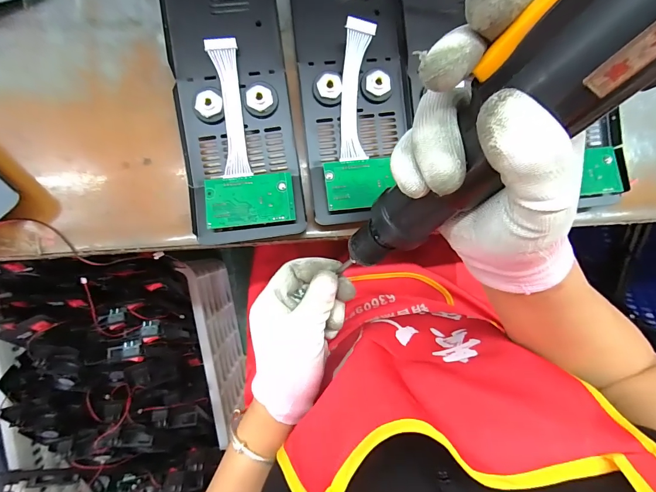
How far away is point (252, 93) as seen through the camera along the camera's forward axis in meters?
0.29

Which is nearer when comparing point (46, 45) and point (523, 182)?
point (523, 182)

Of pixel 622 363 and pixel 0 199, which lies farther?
pixel 0 199

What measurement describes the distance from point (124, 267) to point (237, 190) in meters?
0.41

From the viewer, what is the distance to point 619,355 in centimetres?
25.0

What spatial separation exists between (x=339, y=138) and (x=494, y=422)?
0.25m

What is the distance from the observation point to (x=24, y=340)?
2.188 ft

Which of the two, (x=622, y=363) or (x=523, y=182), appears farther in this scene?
(x=622, y=363)

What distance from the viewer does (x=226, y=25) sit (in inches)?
11.97

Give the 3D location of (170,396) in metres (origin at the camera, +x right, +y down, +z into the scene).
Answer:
(-0.323, 0.308, 0.698)

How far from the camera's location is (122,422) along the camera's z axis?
641 millimetres

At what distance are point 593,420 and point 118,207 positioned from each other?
1.279 feet

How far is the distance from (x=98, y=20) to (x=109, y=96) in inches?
2.93

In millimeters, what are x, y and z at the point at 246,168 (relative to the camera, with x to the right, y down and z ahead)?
(-72, -69, 302)

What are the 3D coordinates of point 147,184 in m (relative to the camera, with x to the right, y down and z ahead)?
(-0.167, -0.057, 0.314)

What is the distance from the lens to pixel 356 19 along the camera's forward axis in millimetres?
281

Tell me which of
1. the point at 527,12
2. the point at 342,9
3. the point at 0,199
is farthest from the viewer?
the point at 342,9

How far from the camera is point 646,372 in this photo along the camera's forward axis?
0.25 m

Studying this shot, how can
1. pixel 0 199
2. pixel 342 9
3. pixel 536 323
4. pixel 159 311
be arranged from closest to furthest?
pixel 536 323
pixel 0 199
pixel 342 9
pixel 159 311

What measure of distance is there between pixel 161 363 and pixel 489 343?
640 mm

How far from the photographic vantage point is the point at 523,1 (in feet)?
0.38

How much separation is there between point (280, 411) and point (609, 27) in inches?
10.98

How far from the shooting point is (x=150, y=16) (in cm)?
30.9
